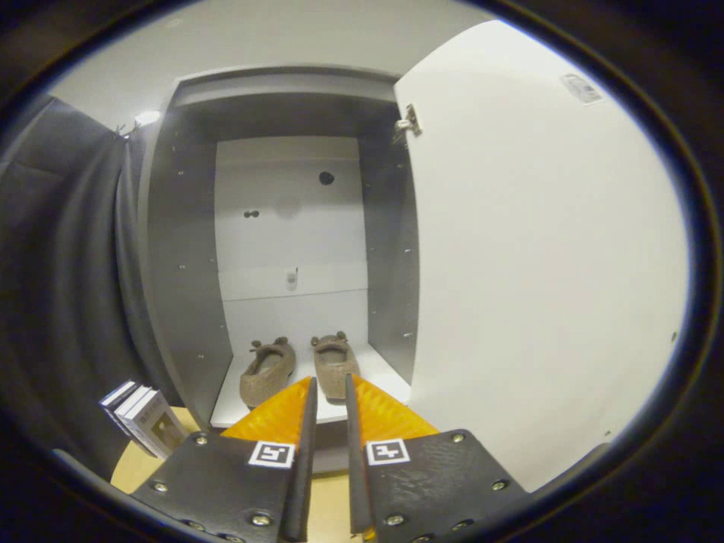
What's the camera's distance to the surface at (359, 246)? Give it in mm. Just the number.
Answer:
587
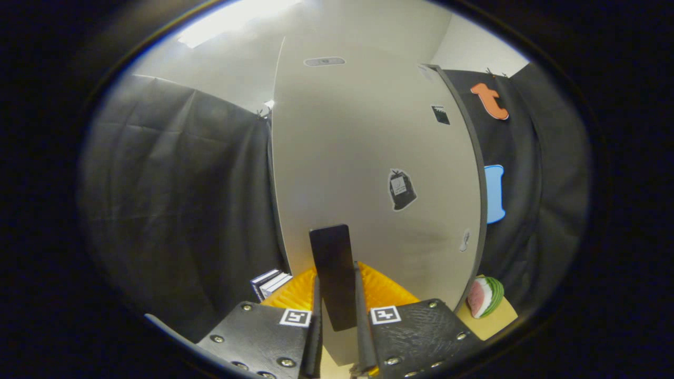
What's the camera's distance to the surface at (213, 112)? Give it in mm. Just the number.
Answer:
576
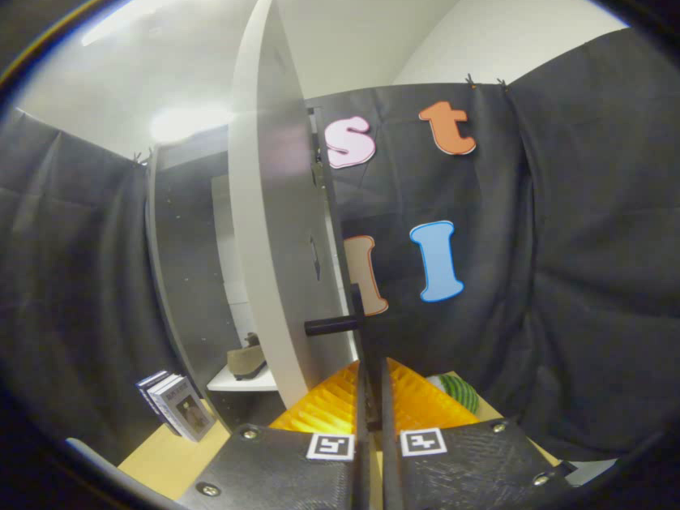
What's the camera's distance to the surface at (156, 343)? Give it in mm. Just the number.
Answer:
823
